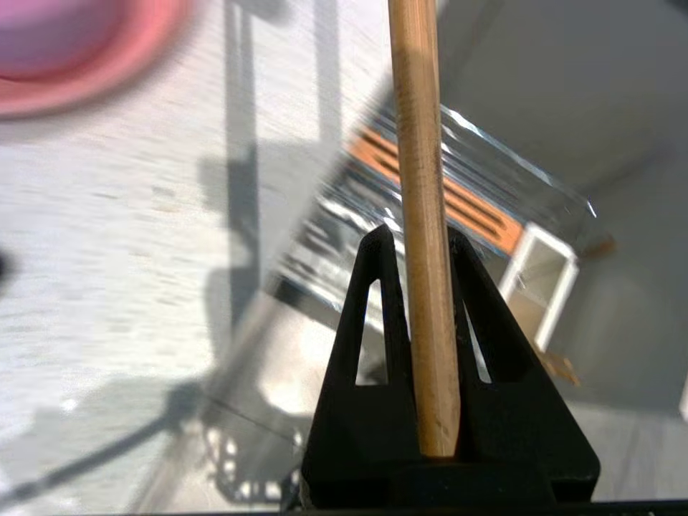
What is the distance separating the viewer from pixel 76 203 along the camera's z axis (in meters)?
0.23

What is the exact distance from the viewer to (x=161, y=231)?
0.23 meters

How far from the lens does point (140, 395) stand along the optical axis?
21.9 centimetres

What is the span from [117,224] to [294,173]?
8.9 centimetres

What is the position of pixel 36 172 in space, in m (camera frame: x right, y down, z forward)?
(-0.146, -0.041, 0.232)

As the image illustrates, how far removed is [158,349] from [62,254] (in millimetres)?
63

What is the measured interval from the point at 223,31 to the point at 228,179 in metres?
0.08

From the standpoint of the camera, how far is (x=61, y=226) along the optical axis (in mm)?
229

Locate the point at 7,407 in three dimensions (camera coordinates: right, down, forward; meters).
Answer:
(-0.146, 0.065, 0.212)

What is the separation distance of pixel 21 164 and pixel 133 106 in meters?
0.06

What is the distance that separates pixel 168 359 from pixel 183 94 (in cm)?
13.4

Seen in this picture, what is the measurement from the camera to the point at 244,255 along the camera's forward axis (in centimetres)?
23.4

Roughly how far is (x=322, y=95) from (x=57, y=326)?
173mm

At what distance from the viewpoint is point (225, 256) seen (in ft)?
0.77

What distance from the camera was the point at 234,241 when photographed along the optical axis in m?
0.24

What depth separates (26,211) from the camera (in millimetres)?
229

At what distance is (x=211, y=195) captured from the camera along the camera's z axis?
23.9 centimetres

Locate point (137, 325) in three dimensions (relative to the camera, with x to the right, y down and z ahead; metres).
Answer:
(-0.096, 0.032, 0.225)
